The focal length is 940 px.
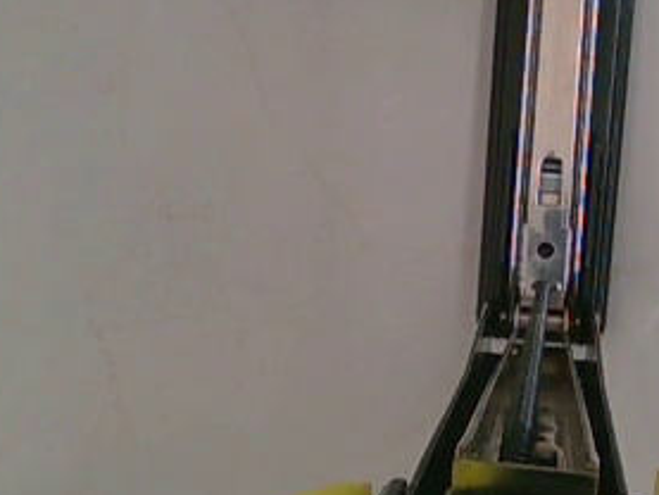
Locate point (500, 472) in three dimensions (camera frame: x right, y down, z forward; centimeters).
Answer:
(1.5, 2.0, 8.3)

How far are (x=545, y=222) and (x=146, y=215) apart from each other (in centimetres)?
13.5

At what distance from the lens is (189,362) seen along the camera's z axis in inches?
11.34

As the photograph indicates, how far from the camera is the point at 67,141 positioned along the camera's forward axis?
0.307 m

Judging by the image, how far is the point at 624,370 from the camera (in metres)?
0.233

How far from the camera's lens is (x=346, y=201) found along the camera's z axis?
26.6cm

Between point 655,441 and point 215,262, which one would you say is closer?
point 655,441

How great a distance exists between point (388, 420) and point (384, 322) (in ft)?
0.087

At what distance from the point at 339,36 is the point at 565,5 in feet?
0.264

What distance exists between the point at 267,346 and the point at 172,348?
1.23 inches

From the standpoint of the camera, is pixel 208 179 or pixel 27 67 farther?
pixel 27 67

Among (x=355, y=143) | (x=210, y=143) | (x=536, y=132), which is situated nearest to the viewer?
(x=536, y=132)

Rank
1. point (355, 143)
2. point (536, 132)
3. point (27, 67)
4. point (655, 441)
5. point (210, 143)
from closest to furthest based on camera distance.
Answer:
point (536, 132) → point (655, 441) → point (355, 143) → point (210, 143) → point (27, 67)

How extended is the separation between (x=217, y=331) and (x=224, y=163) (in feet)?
0.162

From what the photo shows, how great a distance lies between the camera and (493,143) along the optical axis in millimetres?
244

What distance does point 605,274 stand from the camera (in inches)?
8.95

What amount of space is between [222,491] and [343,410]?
0.045 m

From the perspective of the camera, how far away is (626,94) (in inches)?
9.11

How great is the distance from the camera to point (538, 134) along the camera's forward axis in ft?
0.679

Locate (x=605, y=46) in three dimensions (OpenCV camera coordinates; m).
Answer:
(0.065, -0.048, 0.214)

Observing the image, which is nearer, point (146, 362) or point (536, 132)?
point (536, 132)

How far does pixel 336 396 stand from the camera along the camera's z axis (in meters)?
0.268

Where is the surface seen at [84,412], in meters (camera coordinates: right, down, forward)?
(-0.072, 0.049, 0.304)
